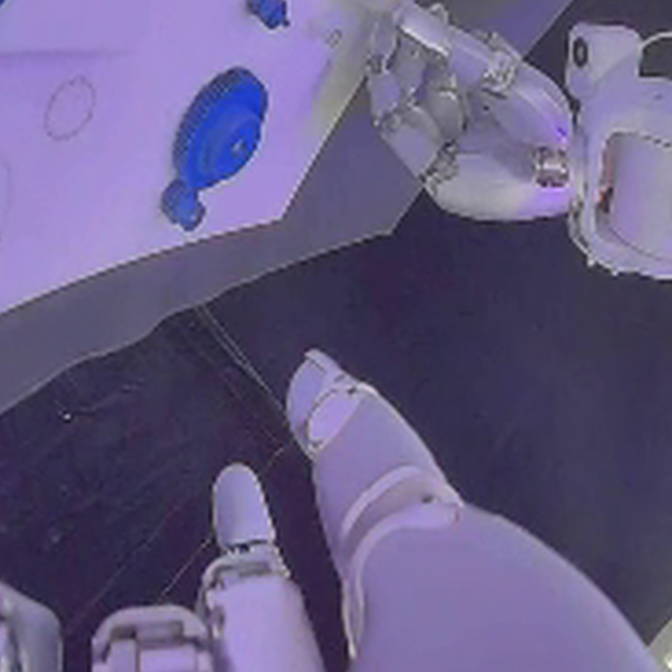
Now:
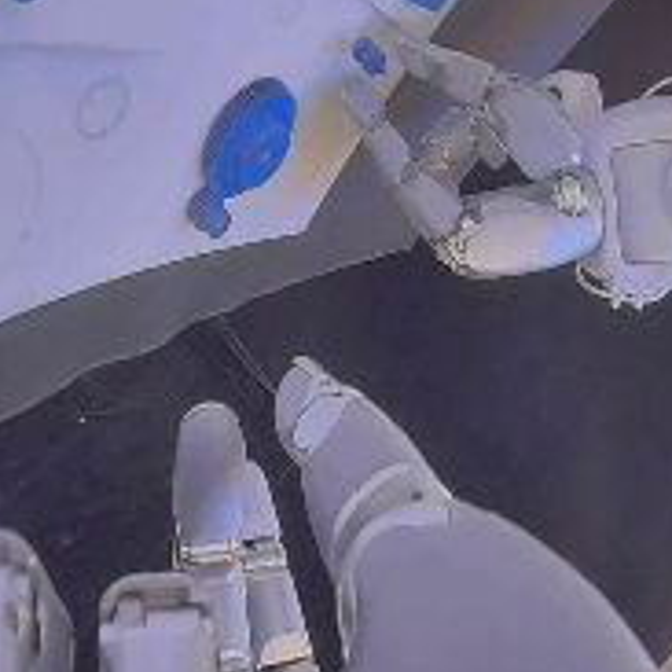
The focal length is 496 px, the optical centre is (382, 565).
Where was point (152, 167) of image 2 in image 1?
[123, 163]
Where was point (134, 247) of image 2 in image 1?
[108, 244]
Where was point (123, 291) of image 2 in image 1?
[100, 287]
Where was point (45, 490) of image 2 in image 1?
[33, 488]
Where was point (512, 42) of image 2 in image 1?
[488, 20]
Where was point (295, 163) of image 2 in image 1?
[268, 151]
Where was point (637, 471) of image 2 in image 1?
[624, 446]
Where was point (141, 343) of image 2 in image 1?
[120, 337]
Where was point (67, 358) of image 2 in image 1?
[47, 356]
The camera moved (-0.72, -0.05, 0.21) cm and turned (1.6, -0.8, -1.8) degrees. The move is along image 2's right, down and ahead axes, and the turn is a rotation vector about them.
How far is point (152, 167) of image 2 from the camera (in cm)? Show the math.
Same point in image 1: (123, 163)
Lens distortion: too large to triangulate
Estimated depth ≈ 19.7 cm
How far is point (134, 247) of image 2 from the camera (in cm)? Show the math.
Same point in image 1: (108, 244)
Lens distortion: too large to triangulate
Estimated depth ≈ 23.1 cm
